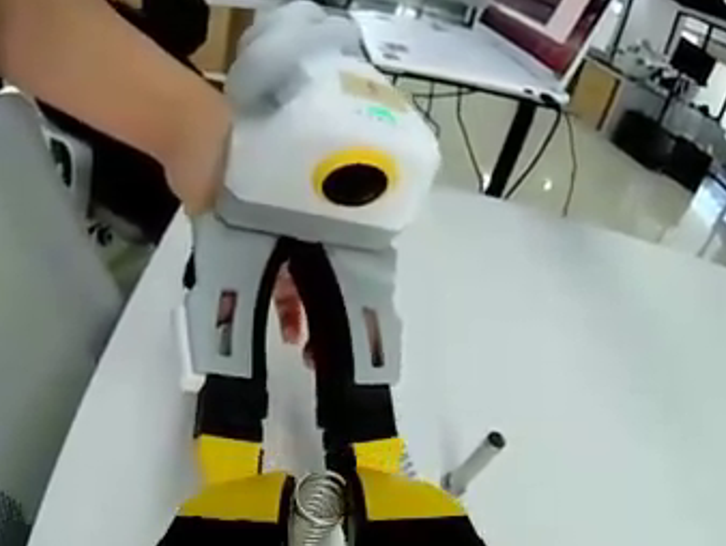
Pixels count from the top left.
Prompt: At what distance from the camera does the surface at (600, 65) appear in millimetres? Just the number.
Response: 4121

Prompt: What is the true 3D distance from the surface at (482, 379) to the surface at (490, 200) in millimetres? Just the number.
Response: 309

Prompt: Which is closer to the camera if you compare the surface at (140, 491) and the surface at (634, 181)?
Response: surface at (140, 491)

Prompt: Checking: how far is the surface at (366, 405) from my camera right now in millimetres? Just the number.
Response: 171

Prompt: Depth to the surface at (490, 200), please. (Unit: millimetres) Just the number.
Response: 574

